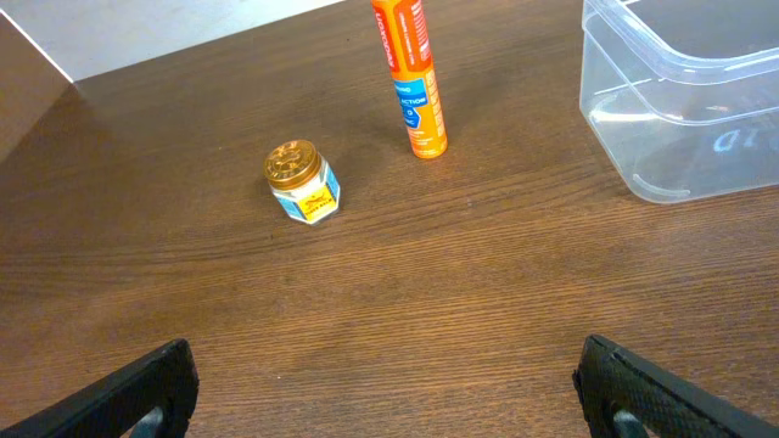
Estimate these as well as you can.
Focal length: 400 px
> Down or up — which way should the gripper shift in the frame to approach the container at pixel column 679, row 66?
up
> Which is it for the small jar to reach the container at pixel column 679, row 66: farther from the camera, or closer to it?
closer
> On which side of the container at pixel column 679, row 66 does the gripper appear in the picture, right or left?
left
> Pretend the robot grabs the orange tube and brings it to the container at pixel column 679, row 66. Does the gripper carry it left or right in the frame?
right
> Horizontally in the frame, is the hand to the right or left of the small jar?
right
